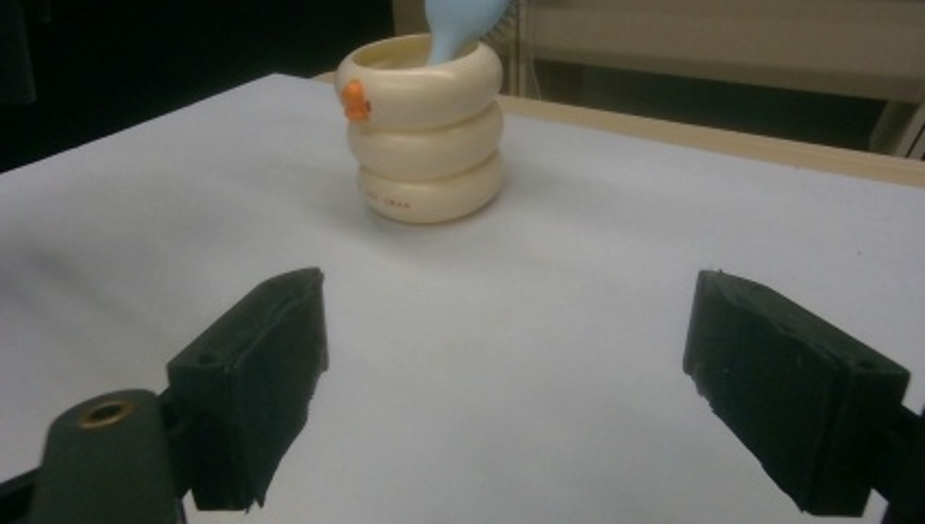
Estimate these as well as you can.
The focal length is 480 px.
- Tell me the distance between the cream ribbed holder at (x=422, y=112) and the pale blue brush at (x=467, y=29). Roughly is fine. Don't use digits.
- seven centimetres
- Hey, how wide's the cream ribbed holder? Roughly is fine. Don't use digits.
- ten centimetres
